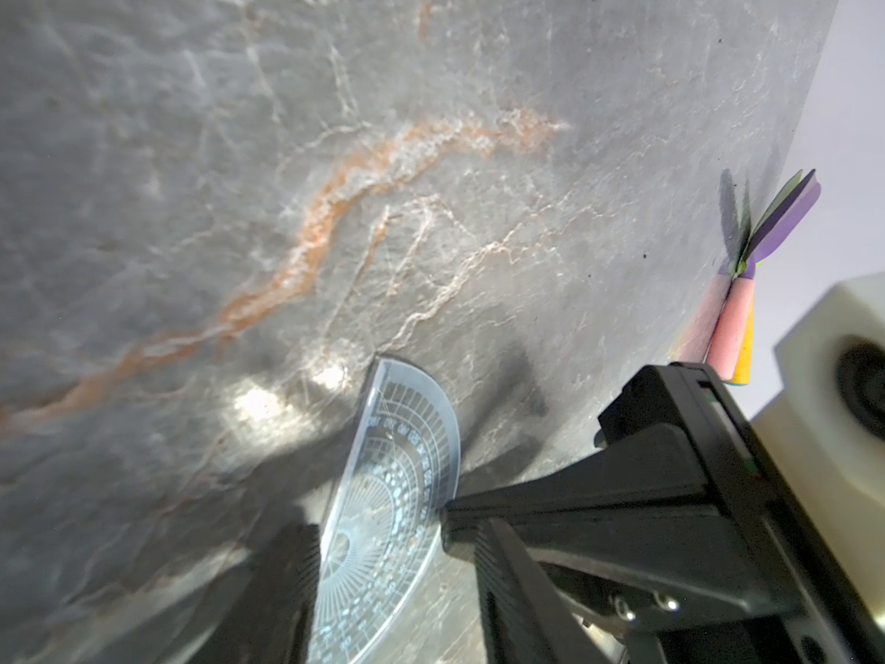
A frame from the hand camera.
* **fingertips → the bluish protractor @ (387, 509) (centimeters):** 2.1
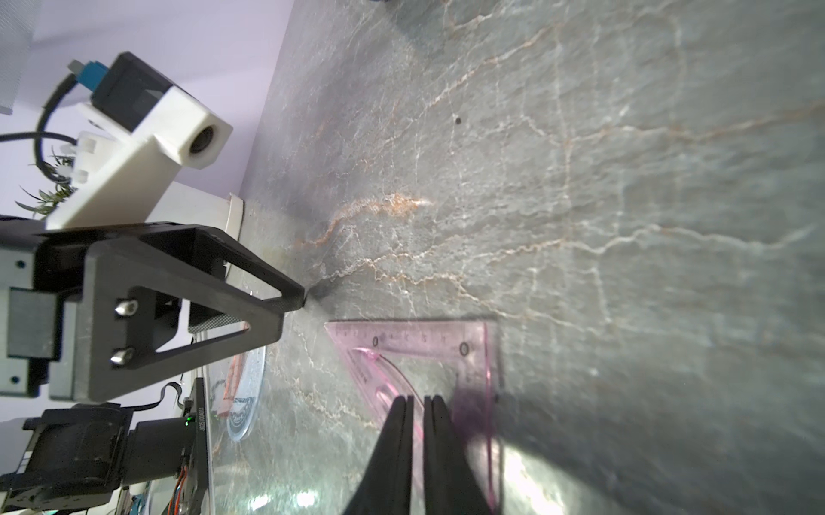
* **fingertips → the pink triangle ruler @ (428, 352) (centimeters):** 2.2
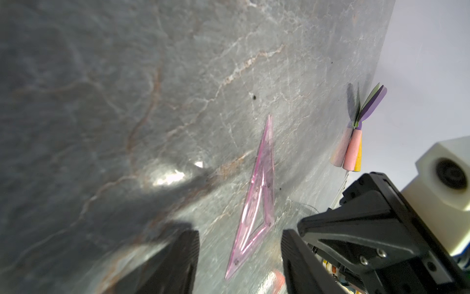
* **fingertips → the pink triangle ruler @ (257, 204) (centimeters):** 5.3
